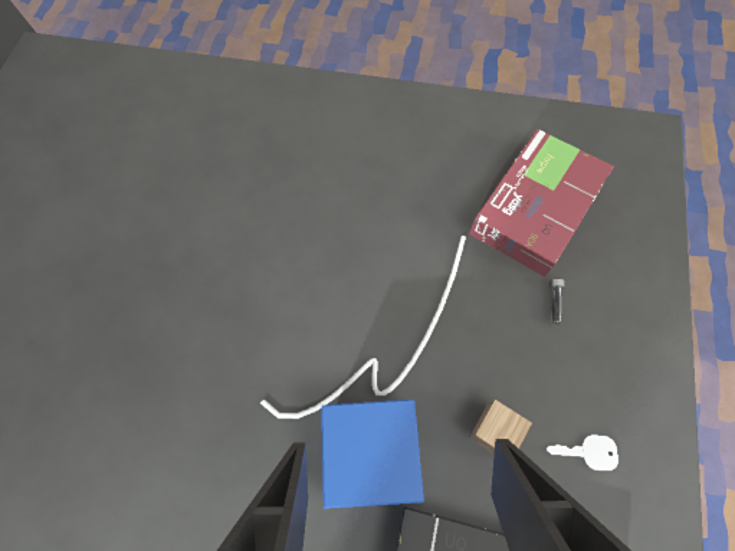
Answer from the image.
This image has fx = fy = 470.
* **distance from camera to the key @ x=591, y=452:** 35.7 cm
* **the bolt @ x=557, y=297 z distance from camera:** 39.8 cm
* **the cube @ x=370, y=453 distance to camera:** 30.7 cm
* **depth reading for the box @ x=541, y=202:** 40.9 cm
